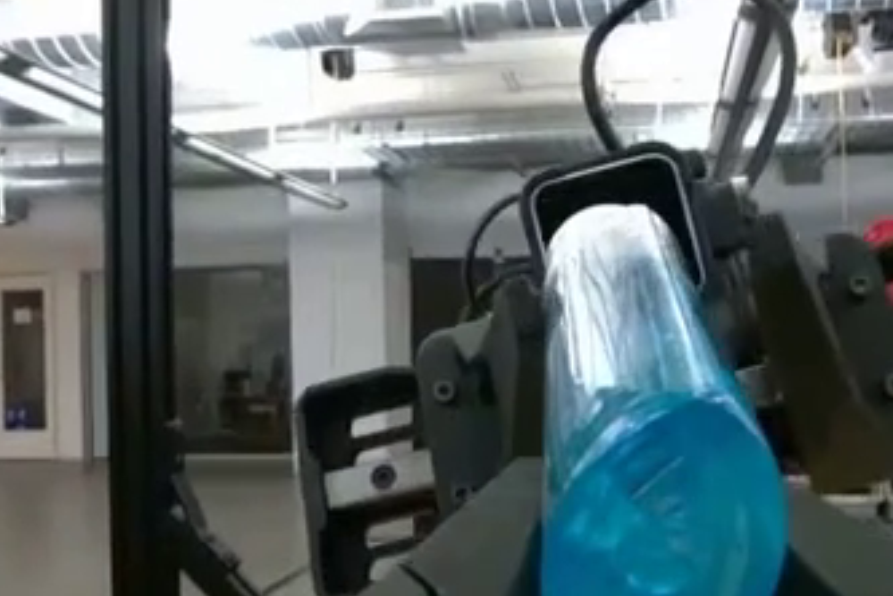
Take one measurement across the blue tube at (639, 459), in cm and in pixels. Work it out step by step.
Real span ≈ 2.1 cm
Edge pixels: (545, 459), (773, 459)
Span in pixels = 773 - 545 = 228 px
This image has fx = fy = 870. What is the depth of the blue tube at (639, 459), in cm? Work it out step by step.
Distance = focal length * real span / span in pixels = 870 * 2.1 / 228 = 8.0 cm
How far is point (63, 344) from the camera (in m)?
4.742
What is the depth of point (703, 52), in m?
4.091
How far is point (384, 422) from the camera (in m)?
0.226
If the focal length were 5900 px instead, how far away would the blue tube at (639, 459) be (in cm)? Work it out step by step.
Distance = focal length * real span / span in pixels = 5900 * 2.1 / 228 = 54.3 cm
